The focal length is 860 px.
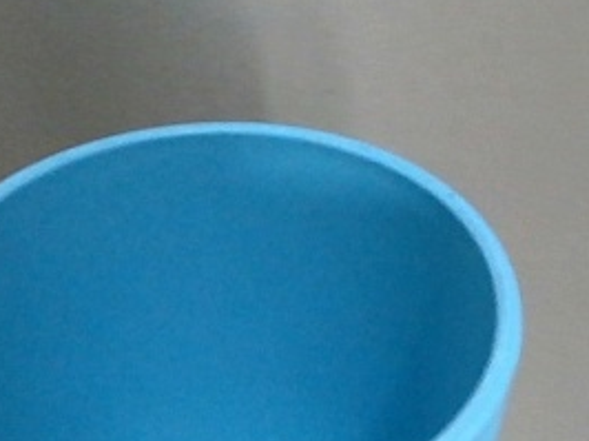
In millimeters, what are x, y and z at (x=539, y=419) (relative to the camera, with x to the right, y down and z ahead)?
(70, 57, 246)

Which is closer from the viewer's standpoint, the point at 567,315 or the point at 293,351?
the point at 293,351

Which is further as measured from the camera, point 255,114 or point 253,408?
point 255,114

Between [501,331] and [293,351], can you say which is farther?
[293,351]

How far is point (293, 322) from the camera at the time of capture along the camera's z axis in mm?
157

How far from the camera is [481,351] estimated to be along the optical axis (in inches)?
5.02

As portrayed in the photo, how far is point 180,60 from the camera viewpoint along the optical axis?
23.5cm

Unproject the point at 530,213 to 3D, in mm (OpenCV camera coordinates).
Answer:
(67, -2, 245)

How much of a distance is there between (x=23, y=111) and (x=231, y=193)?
0.108 m

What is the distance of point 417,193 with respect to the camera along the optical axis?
0.138m

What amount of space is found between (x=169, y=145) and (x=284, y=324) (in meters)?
0.040

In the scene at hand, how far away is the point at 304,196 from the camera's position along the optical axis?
14.6 cm

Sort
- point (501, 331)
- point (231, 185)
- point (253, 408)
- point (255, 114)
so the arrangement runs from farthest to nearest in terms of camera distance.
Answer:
1. point (255, 114)
2. point (253, 408)
3. point (231, 185)
4. point (501, 331)

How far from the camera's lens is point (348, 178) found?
14.3cm

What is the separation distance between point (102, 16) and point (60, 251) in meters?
0.113

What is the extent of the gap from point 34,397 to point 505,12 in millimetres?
172

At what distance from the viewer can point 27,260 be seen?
0.135m

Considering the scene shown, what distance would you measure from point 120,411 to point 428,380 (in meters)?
0.056

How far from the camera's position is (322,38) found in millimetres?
239

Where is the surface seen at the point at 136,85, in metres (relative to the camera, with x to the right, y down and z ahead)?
(-0.043, -0.037, 0.234)

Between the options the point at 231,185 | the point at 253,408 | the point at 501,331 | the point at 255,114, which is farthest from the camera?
the point at 255,114

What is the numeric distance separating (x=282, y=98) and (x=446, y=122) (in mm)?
47

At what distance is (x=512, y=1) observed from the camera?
0.246 metres
